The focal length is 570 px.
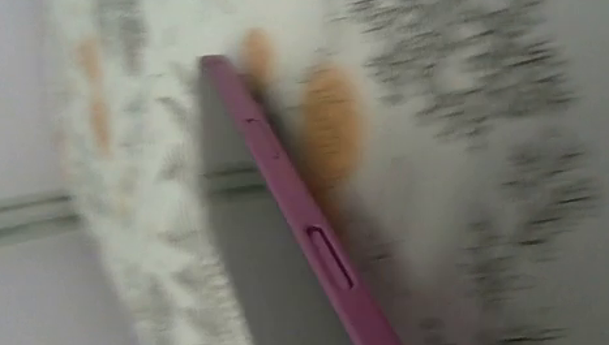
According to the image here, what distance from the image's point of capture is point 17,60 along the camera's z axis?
0.478 meters

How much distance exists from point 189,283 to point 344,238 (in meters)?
0.139

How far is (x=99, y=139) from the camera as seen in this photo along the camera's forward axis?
364mm

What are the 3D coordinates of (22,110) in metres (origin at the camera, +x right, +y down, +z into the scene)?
(-0.234, -0.052, 0.500)

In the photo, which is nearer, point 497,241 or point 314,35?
point 497,241

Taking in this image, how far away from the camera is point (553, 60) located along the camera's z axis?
85 millimetres

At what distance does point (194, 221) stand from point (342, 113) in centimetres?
12.3

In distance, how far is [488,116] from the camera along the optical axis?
9.8 cm

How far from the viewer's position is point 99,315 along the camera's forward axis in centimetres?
45.7

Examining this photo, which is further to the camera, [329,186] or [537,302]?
[329,186]

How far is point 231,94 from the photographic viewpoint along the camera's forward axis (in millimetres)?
164

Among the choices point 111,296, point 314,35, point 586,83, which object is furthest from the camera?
point 111,296

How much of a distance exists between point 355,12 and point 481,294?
6.6cm

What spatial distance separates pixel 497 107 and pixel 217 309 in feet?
0.566

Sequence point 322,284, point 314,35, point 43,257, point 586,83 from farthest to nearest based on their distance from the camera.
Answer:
point 43,257 > point 314,35 > point 322,284 > point 586,83

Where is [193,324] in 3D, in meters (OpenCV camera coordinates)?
(-0.052, 0.072, 0.271)

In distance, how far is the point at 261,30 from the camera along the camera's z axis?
0.537 feet

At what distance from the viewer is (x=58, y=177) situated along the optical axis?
21.63 inches

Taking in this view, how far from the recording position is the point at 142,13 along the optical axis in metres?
0.251

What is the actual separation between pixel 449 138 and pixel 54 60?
1.343 ft

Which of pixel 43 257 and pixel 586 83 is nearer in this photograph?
pixel 586 83

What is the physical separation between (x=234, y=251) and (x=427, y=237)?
0.307ft

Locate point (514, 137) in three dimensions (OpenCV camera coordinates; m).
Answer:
(0.036, -0.006, 0.094)
